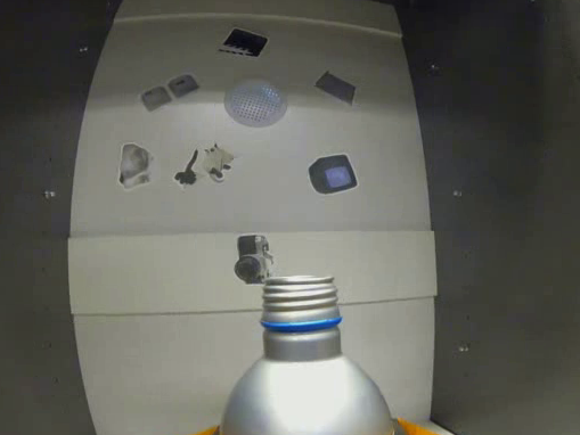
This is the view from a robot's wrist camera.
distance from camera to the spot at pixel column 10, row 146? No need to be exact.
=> Somewhere near 7 in.
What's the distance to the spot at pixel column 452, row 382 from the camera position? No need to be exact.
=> 12 in or so.
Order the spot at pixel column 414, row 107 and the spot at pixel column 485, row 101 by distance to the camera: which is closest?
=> Looks like the spot at pixel column 485, row 101.
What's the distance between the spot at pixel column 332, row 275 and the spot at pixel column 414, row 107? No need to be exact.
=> I'd say 10 in.
